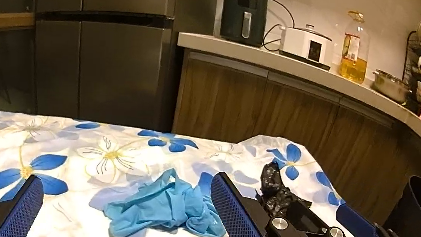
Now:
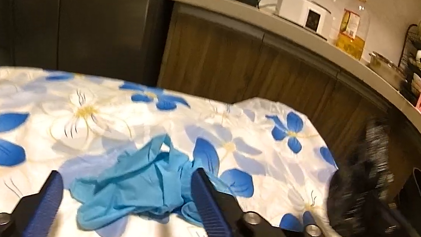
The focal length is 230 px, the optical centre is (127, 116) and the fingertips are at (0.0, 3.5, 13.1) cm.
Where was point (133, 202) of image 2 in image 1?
[150, 217]
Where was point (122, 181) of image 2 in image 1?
[142, 202]
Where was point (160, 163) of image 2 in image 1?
[169, 189]
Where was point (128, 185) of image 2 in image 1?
[146, 205]
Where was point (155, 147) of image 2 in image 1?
[166, 178]
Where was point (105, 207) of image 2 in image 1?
[130, 222]
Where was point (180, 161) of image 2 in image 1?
[183, 188]
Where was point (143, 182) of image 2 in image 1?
[157, 203]
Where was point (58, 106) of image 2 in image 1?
[90, 150]
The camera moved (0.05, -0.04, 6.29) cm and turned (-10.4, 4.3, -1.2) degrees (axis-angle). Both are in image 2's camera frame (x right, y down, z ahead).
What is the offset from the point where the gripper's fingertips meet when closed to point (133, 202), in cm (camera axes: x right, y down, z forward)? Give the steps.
Same point in image 1: (150, 217)
Lens distortion: too large to triangulate
Estimated depth: about 14.0 cm
Right of the camera: about 0.4 cm
Down from the camera: about 5.4 cm
From the fingertips = (right, down, depth) - fingertips = (0.4, 5.4, 14.0) - (0.0, 3.5, 13.1) = (0.4, 1.9, 0.9) cm
Between the fingers? no
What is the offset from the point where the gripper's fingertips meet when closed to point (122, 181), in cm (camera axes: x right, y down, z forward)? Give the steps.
Same point in image 1: (142, 202)
Lens distortion: too large to triangulate
Estimated depth: about 14.6 cm
Right of the camera = (x - centre x) * depth / focal length = (122 - 127) * 14.6 / 230 = -0.3 cm
Down from the camera = (y - centre y) * depth / focal length = (181 - 116) * 14.6 / 230 = 4.1 cm
From the fingertips = (right, down, depth) - fingertips = (-0.3, 4.1, 14.6) - (0.0, 3.5, 13.1) = (-0.3, 0.6, 1.5) cm
Between the fingers? maybe
